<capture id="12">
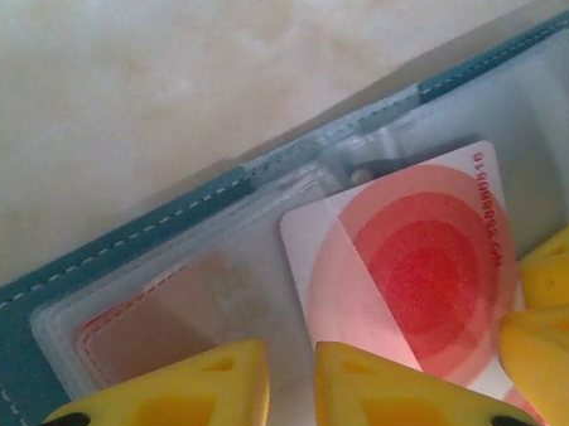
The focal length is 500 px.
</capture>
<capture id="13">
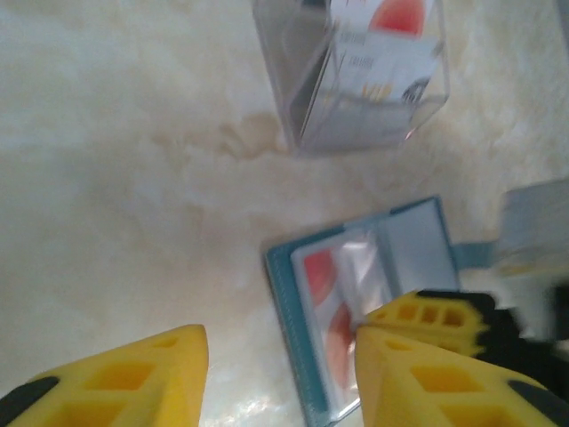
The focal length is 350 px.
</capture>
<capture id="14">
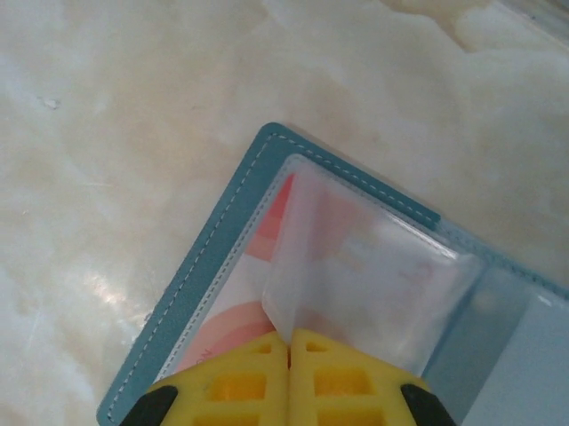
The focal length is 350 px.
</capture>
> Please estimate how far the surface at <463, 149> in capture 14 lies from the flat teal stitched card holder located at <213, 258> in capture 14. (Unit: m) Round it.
0.08
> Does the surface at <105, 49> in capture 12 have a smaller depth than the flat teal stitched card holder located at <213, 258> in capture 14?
Yep
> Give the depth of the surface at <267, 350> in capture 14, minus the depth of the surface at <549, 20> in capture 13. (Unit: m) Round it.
-0.42
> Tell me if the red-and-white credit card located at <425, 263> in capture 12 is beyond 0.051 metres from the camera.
Yep
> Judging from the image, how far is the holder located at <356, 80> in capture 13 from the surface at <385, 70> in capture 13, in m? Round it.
0.02
